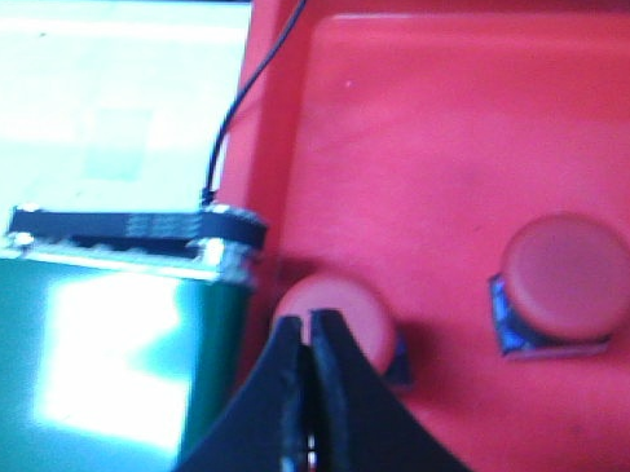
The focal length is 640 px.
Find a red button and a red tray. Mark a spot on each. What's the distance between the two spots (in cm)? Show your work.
Red button: pixel (571, 274), depth ~ 18.7 cm
Red tray: pixel (461, 91), depth ~ 30.0 cm
Gap in the image plane ~ 7.1 cm
Depth gap = 30.0 - 18.7 = 11.3 cm
Straight-line distance = sqrt(gap in the image plane**2 + depth gap**2) = sqrt(7.1**2 + 11.3**2) = 13.3 cm
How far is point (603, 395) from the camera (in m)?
0.24
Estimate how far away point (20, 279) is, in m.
0.22
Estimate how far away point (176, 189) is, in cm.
31.0
